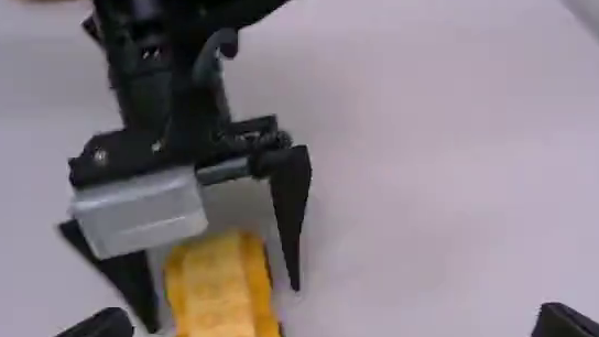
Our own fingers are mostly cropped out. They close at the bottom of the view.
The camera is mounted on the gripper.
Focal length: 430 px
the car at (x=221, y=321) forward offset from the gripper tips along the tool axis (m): 0.093
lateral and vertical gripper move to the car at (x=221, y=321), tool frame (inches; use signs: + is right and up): -2.2, -3.6
